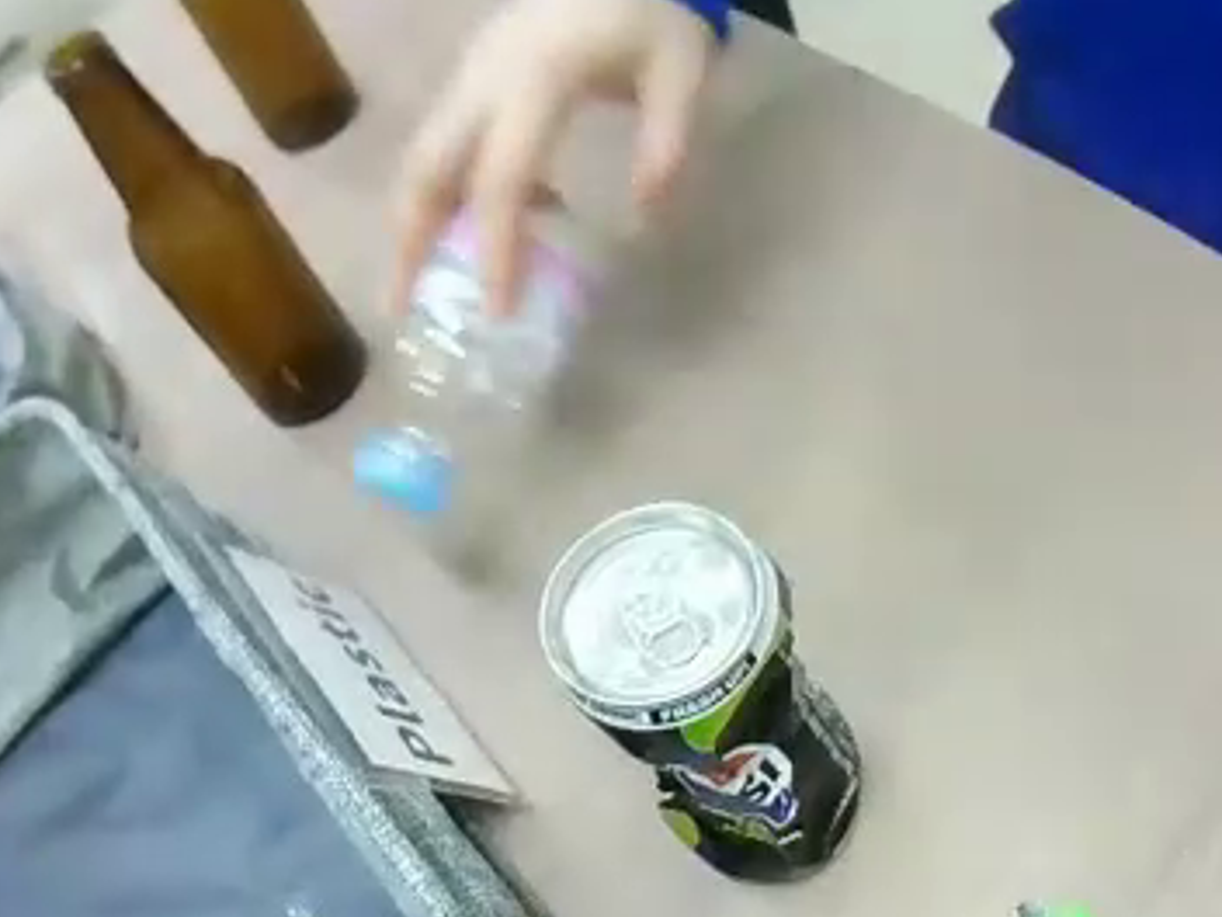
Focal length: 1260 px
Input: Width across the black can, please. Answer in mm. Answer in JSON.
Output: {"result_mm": 46}
